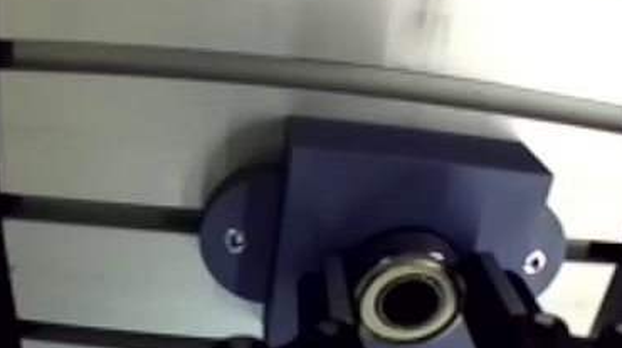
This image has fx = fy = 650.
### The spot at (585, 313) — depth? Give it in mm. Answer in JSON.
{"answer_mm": 227}

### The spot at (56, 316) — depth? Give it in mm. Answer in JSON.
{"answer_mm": 209}

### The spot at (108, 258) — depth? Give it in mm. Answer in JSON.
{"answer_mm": 202}

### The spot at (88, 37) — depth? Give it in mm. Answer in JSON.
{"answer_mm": 171}

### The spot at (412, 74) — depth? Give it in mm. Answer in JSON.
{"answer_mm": 189}

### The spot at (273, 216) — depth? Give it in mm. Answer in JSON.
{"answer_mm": 188}

